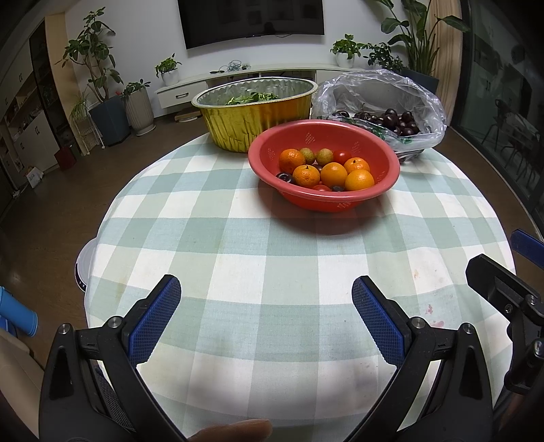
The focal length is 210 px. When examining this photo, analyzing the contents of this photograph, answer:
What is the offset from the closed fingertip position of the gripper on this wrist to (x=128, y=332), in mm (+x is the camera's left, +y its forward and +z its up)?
(51, -72, -8)

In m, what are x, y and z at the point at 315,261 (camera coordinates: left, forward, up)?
(-0.051, 0.209, -0.044)

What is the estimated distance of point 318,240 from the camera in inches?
8.90

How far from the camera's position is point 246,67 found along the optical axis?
64.41 inches

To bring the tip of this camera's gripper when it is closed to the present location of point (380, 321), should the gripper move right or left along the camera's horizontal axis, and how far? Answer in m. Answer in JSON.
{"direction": "right", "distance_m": 0.052}

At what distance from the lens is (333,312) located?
0.561 ft

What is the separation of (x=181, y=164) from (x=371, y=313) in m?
0.39

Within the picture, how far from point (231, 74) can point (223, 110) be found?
1.68m

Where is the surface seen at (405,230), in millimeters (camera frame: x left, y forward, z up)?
(-173, 219, -15)

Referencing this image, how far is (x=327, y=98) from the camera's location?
33.3cm

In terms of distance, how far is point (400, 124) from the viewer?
344mm

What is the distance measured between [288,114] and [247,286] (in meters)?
0.27

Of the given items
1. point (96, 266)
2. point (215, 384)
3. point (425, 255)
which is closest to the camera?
point (215, 384)

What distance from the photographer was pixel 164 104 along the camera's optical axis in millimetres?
1668

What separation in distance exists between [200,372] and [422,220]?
1.021 feet

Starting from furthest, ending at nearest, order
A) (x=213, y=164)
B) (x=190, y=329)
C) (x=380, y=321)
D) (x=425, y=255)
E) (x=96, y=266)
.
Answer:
(x=213, y=164), (x=96, y=266), (x=425, y=255), (x=190, y=329), (x=380, y=321)

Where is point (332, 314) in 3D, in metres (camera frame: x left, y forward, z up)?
(-0.060, 0.170, -0.086)

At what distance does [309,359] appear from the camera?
144 millimetres

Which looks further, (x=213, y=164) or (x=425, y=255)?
(x=213, y=164)

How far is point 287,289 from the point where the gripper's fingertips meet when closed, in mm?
73

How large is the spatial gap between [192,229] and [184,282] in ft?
0.24

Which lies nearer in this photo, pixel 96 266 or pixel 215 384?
pixel 215 384

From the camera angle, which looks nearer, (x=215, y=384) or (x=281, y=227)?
(x=215, y=384)

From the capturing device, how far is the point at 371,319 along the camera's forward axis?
0.09m

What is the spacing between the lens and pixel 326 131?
0.31 meters

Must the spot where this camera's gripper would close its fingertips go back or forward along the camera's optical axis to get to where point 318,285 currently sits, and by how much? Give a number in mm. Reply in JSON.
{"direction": "forward", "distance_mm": 61}

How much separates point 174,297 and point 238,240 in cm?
14.0
